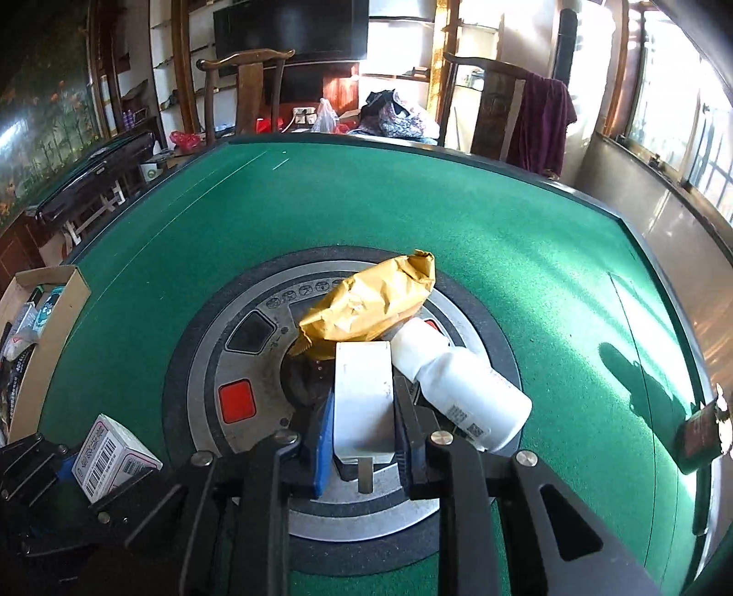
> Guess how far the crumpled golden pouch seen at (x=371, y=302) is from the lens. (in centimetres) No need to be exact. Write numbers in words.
twelve centimetres
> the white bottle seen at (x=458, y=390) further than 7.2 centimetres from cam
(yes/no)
yes
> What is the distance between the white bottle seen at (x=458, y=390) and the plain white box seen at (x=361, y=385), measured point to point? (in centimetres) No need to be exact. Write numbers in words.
five centimetres
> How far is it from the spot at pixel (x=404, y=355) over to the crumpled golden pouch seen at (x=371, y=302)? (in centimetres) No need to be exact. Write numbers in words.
three centimetres
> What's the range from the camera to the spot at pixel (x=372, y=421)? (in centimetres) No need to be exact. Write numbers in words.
ten centimetres
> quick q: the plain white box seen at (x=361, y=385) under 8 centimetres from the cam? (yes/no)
no
